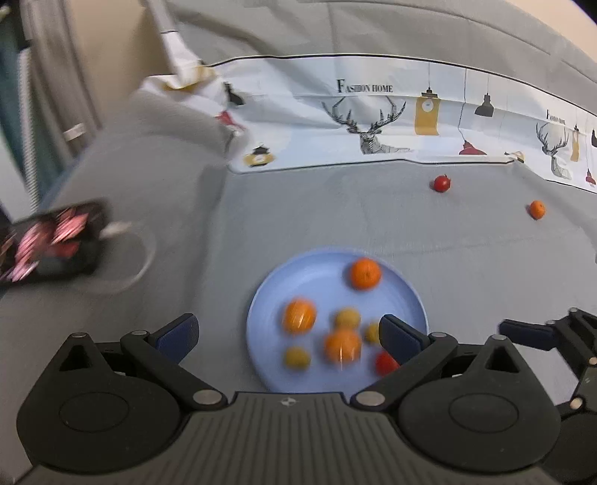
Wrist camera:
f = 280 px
Taking the point at (196, 456) as the reference, the point at (126, 39) is farther away by 0.475 meters.
From where the picture was taken, the point at (341, 312) is about 0.292 meters away.
The distance from the camera to the point at (175, 152) comes out to 0.312 meters.
Relative to the camera, the point at (502, 171) sits at a depth of 0.470 meters.
The distance from the point at (502, 171) to the point at (390, 110) is 0.291 meters.
